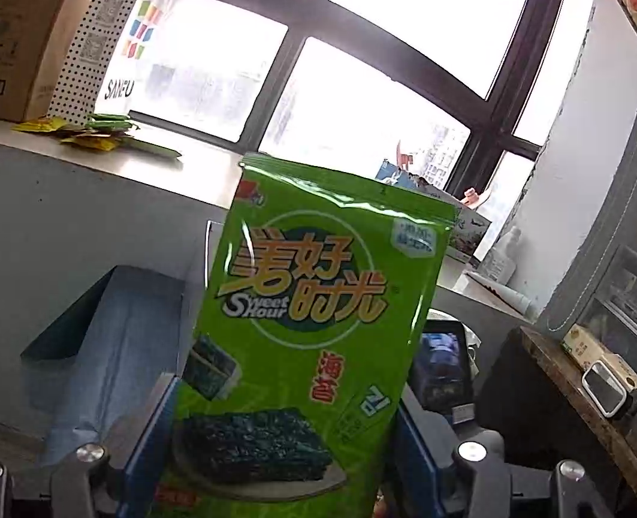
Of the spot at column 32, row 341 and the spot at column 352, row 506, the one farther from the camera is the spot at column 32, row 341.
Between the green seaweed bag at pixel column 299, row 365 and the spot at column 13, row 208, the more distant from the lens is the spot at column 13, row 208.
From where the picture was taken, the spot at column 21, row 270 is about 45cm away.
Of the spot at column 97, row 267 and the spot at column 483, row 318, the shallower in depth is the spot at column 97, row 267.
